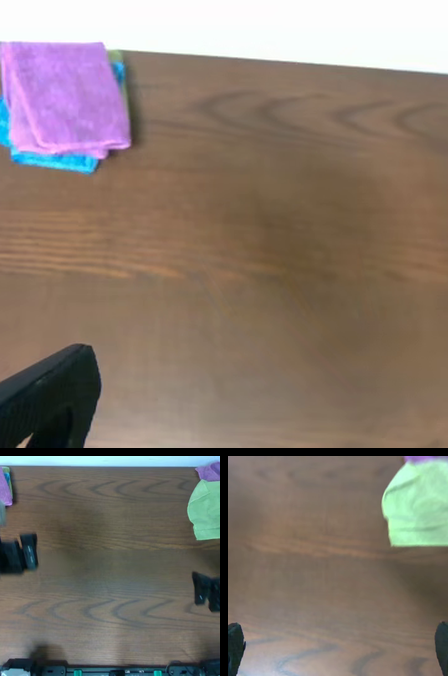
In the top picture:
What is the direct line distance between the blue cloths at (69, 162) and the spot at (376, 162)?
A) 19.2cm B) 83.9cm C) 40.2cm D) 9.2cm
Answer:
C) 40.2cm
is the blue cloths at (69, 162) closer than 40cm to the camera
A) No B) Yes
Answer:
A) No
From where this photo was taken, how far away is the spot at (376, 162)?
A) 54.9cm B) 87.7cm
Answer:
A) 54.9cm
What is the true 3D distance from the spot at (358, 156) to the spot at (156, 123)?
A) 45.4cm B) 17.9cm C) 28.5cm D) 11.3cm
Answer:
C) 28.5cm
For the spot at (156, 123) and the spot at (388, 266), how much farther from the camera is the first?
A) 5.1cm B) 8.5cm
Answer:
B) 8.5cm
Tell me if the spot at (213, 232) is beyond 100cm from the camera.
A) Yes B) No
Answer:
B) No
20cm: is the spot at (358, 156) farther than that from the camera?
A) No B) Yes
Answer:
B) Yes
